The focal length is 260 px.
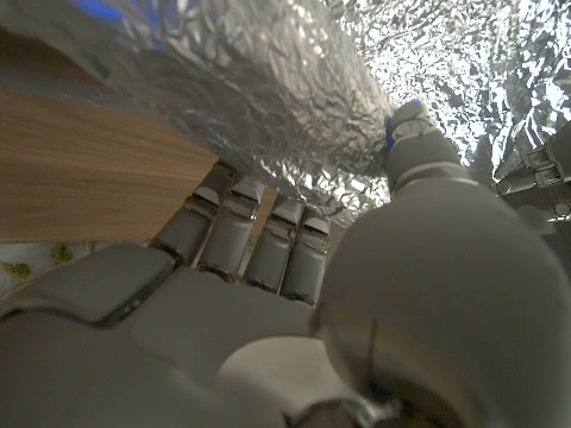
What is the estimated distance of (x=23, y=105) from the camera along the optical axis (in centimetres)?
19.7

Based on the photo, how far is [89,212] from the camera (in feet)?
1.077

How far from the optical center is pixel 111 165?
277 mm

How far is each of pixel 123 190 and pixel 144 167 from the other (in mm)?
51

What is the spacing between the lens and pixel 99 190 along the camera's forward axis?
30.3 centimetres

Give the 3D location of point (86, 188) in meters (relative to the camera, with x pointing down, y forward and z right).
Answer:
(-0.027, 0.293, -0.228)

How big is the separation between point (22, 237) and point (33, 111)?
21.4 centimetres

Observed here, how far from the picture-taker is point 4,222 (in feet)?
0.966

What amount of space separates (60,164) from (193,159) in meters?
0.128

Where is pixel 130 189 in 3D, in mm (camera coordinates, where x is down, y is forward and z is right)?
(-28, 319, -192)

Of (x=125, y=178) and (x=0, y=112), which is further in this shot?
(x=125, y=178)

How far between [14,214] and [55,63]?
0.207 meters

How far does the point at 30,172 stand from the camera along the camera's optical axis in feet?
0.820

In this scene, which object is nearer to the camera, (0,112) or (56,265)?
(0,112)

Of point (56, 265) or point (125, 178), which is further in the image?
point (56, 265)

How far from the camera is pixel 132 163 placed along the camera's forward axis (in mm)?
284

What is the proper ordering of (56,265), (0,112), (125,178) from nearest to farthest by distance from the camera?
(0,112)
(125,178)
(56,265)

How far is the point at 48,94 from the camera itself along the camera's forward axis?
0.646ft

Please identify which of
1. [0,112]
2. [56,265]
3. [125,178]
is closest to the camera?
[0,112]

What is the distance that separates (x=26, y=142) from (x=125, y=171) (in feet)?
0.273

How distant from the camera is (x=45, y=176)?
0.853 feet

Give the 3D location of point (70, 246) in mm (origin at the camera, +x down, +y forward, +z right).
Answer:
(44, 373, -315)

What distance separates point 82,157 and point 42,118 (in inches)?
1.95
